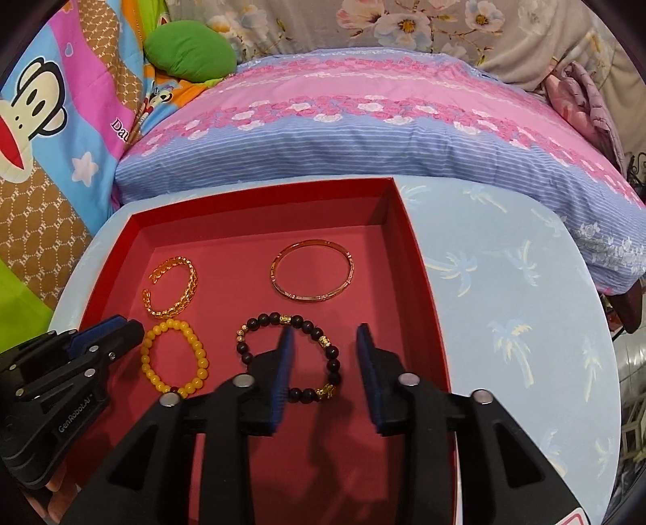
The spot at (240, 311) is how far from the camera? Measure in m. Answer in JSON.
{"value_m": 0.173}
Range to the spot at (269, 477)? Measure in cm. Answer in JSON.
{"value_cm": 10.6}
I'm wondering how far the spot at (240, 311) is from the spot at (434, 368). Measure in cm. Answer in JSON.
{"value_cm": 13.3}
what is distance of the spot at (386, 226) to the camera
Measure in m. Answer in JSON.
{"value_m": 0.196}
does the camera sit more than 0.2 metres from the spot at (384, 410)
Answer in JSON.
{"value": false}
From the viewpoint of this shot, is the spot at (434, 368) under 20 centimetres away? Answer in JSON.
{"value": true}
